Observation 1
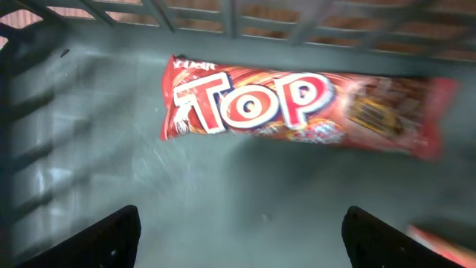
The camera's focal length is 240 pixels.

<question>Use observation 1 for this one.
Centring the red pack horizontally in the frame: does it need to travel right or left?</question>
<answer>left</answer>
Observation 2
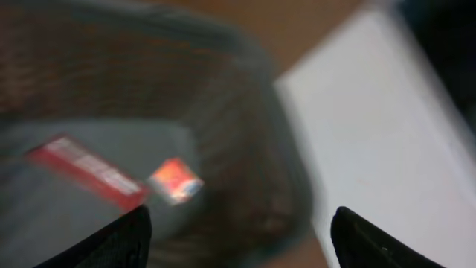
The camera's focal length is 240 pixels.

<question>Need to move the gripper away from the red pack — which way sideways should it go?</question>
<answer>right</answer>
